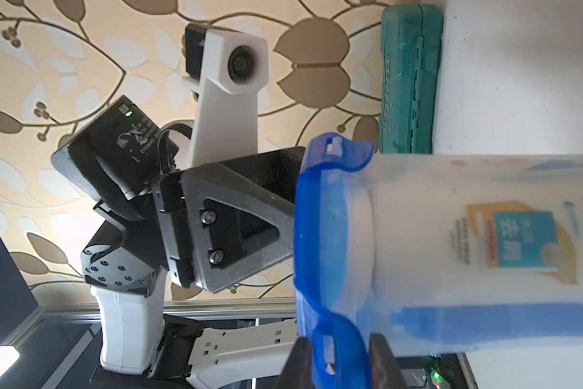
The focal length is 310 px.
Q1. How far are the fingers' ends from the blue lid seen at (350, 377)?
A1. 0.9 centimetres

